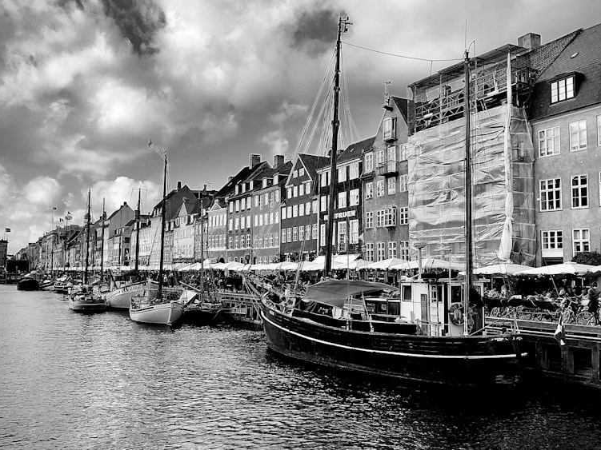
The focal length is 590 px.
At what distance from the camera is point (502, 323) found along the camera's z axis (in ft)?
90.7

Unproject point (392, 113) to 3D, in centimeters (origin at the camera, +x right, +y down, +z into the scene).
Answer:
(822, -992, 5279)

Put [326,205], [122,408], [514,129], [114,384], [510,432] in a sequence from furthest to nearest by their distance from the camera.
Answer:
[326,205] → [514,129] → [114,384] → [122,408] → [510,432]

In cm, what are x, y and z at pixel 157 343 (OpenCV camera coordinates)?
(-955, 790, 3986)

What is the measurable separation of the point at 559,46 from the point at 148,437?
3719 cm

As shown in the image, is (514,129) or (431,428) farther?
(514,129)

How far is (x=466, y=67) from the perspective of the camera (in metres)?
25.1

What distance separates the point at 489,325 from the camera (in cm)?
2728

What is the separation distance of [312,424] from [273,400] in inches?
146

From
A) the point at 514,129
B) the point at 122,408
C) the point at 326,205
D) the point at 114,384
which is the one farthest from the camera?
the point at 326,205

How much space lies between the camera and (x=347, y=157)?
61.1 m

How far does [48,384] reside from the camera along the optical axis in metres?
26.9

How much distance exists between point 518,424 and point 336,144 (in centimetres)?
2029

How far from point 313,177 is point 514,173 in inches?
1354

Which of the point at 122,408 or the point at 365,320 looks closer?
the point at 122,408

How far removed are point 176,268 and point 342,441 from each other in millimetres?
62327

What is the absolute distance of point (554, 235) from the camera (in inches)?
1452

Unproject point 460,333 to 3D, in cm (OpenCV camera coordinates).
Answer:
(640, 435, 2360)

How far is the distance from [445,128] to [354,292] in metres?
19.2

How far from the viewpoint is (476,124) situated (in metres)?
40.7

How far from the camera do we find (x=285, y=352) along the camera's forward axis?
3247 centimetres

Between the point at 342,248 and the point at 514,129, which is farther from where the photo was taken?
the point at 342,248

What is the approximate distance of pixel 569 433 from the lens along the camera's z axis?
17641mm
